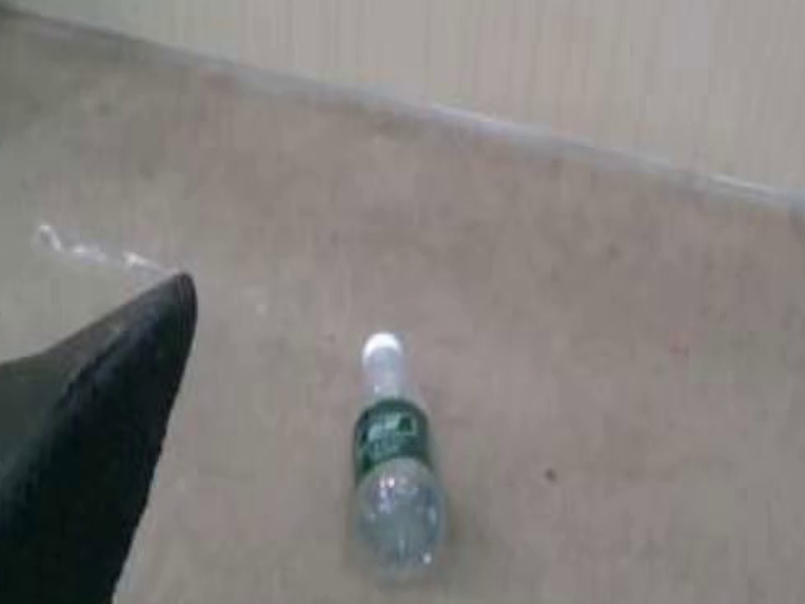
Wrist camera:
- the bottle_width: 5 centimetres
